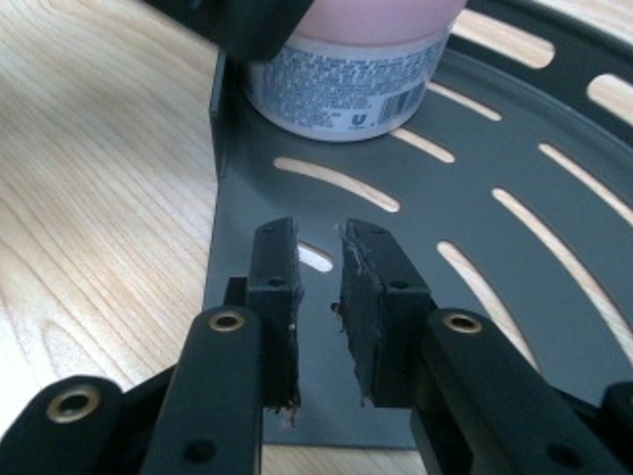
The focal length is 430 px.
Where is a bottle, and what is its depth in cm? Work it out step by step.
Location: (339, 88)
Endpoints: (246, 71), (432, 71)
Span in the image = 432 - 246 = 186 px
Physical span ≈ 7.6 cm
Distance = focal length × physical span / span in the image = 430 × 7.6 / 186 = 17.6 cm
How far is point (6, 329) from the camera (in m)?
0.15
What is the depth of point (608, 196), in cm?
18.5
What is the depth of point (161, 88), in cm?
21.2
